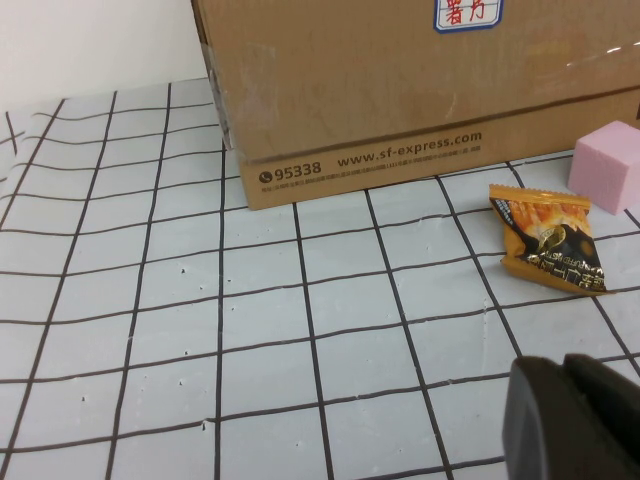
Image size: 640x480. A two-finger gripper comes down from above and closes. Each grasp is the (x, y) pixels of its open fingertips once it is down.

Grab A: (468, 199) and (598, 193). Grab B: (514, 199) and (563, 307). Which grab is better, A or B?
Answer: B

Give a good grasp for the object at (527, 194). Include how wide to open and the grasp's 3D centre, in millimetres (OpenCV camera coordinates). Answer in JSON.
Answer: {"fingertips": [[480, 245], [607, 248]], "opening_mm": 65, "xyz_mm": [125, -1, 335]}

